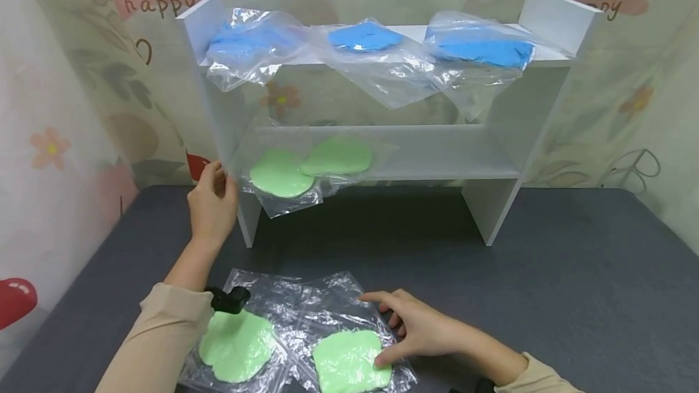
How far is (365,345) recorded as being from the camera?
46.9cm

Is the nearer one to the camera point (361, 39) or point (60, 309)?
point (361, 39)

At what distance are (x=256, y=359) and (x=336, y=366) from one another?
0.335 feet

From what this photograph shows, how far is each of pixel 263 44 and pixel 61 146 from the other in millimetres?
375

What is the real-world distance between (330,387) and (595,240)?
0.525 metres

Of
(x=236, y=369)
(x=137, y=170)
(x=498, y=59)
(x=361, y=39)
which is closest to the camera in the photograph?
(x=498, y=59)

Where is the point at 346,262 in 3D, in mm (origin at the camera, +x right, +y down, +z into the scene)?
(-6, 119, 588)

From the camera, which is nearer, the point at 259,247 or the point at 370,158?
the point at 370,158

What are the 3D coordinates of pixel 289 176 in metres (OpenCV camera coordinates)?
(-0.081, -0.030, 0.467)

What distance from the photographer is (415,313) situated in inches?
17.04

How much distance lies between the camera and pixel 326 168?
1.564ft

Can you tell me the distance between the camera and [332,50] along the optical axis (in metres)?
0.370

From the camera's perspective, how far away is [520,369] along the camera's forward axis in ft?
1.241

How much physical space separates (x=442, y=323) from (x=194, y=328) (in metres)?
0.270

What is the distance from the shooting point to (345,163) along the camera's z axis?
1.596 feet

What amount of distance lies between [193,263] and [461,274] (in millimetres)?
398

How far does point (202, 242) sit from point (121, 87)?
0.447m

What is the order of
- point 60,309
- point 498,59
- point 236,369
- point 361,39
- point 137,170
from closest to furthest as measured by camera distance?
point 498,59 < point 361,39 < point 236,369 < point 60,309 < point 137,170

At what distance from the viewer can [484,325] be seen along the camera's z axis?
0.504 meters

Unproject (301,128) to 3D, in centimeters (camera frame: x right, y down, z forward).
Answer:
(-7.9, -12.3, 56.2)

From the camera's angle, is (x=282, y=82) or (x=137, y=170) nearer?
(x=282, y=82)

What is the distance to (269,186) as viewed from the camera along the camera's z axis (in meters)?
0.458

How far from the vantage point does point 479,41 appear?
35.5cm
